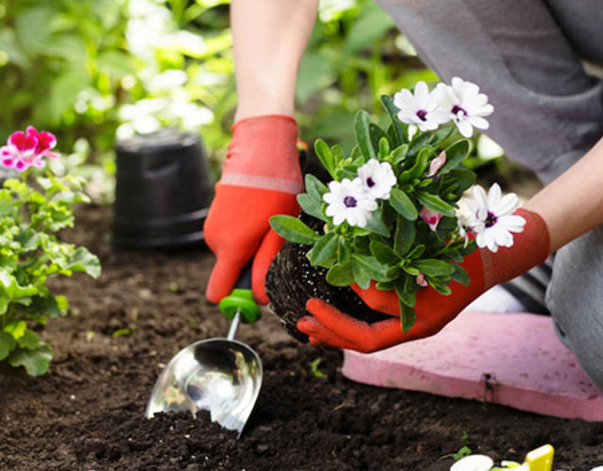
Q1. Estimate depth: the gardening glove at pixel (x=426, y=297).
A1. Estimated at 1.04 m.

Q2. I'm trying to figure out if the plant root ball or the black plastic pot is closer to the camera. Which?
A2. The plant root ball is closest.

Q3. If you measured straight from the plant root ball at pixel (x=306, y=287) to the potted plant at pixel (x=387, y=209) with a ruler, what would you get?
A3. Approximately 0.13 m.

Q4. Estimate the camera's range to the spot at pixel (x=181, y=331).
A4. I'd estimate 1.38 m.

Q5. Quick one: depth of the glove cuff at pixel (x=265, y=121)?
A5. Depth: 1.19 m.

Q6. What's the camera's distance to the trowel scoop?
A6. That's 1.21 m.

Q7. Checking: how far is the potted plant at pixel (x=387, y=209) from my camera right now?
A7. 0.99 m or so.

